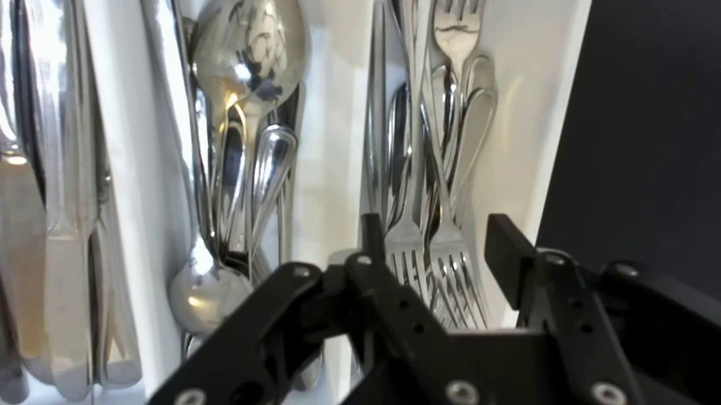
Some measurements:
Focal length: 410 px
### What is the depth value of the spot at pixel (275, 172)?
208 mm

### Distance of the knives at (70, 315) from the lens?
206 mm

### The spot at pixel (679, 232) nearer to the lens than the spot at pixel (359, 144)? True or false?
false

### Can you measure the spot at pixel (275, 172) to the knives at (70, 315)?
124 mm

